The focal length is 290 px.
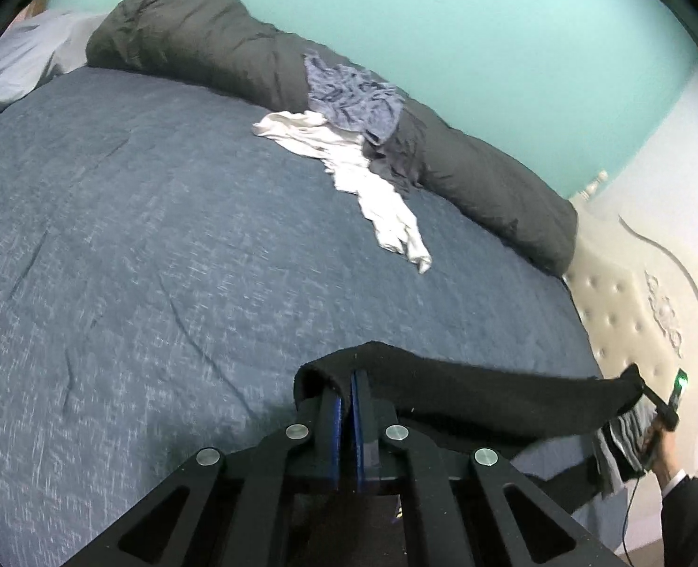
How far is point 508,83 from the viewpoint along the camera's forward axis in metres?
0.755

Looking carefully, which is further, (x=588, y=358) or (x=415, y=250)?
(x=588, y=358)

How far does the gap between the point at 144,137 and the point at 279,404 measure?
0.456 m

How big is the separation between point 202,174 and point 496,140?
3.461 feet

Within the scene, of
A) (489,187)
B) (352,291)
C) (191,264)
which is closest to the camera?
(191,264)

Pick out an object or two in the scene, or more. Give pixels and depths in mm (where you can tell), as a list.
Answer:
- black garment (475,395)
- white garment (367,184): 561 mm
- blue bed cover (156,259): 257 mm
- rolled dark grey duvet (484,179): 780 mm

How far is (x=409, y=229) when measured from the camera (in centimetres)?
55.3

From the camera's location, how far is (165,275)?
254 mm

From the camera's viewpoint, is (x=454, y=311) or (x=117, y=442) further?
(x=454, y=311)

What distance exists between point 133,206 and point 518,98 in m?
1.206

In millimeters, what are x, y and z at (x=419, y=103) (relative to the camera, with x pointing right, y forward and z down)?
(206, 714, -528)

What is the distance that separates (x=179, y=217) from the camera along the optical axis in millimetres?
304

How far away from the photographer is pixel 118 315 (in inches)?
7.96

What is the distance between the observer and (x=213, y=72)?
0.469m

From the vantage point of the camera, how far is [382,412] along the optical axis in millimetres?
87

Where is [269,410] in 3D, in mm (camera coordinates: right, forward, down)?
(-71, 235, 113)

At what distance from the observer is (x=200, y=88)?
0.490 metres

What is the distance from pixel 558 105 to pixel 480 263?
0.849 meters
